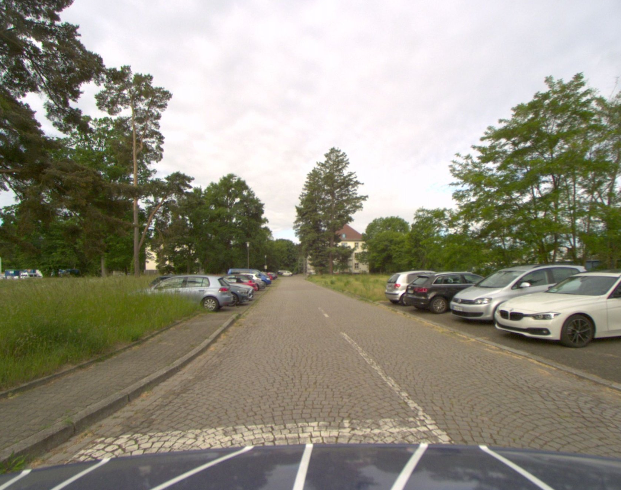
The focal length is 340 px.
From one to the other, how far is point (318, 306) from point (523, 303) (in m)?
9.31

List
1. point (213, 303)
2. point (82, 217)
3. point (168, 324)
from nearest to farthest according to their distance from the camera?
point (168, 324) < point (213, 303) < point (82, 217)

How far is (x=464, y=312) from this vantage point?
9294mm

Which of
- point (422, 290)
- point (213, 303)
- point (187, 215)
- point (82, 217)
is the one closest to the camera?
point (422, 290)

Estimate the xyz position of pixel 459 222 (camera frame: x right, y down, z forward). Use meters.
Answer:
(7.64, -1.11, 17.54)

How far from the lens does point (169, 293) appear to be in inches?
439

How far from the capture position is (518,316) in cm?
697

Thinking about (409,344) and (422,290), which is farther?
(422,290)

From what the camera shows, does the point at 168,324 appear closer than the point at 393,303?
Yes

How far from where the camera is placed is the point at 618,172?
16409 mm

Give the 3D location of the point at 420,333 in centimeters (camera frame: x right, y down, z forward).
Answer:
(299, 244, 906)

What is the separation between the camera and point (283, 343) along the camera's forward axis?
25.6ft

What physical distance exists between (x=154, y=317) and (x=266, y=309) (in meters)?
6.16

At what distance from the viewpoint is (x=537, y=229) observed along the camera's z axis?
14.7 meters

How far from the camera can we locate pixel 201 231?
76326 millimetres

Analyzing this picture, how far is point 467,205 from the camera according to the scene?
20.0 metres

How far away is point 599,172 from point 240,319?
15.1m

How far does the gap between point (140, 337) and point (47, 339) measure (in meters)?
1.87

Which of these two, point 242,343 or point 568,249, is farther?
point 568,249

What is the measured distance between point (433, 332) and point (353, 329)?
7.40 feet

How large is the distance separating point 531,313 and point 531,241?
29.5ft

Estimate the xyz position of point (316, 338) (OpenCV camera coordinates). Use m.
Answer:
(0.14, 2.37, 8.31)

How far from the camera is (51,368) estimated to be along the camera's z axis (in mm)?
4859
